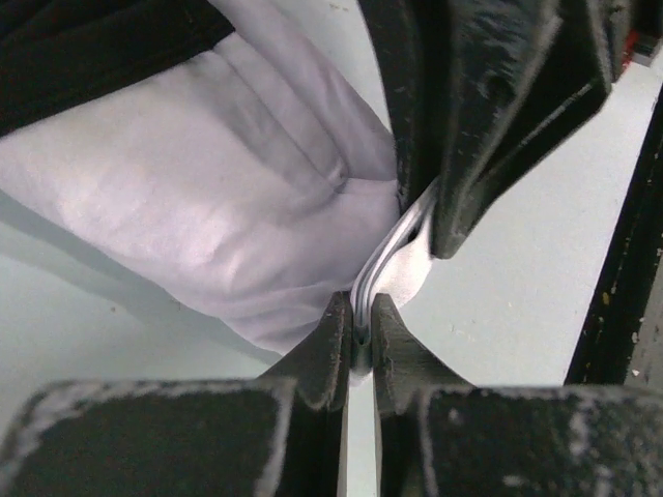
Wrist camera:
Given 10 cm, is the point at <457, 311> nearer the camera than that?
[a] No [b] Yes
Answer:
a
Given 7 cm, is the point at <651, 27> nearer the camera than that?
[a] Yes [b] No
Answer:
b
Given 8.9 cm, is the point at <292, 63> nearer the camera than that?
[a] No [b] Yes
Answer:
a
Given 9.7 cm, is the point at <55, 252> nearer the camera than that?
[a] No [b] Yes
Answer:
a
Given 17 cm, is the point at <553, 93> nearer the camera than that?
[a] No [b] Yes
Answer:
b
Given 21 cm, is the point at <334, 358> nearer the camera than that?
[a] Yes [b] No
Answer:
a
